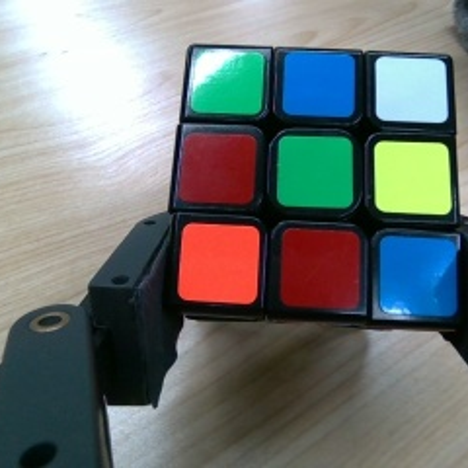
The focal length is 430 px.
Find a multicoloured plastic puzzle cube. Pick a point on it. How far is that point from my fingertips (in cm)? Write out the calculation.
Where the fingertips would meet: at (298, 261), depth ≈ 11.4 cm
Multicoloured plastic puzzle cube: at (312, 199), depth ≈ 8.7 cm
Ahead = object depth - fingertip depth = 8.7 - 11.4 = -2.7 cm
Right of the fingertips ≈ 0.1 cm
Down from the fingertips ≈ -1.4 cm
Total distance = √(ahead² + right² + down²) = √((-2.7)² + 0.1² + (-1.4)²) = 3.0 cm
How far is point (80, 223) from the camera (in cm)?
15.2
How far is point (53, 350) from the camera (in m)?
0.062
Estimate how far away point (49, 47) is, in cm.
21.7
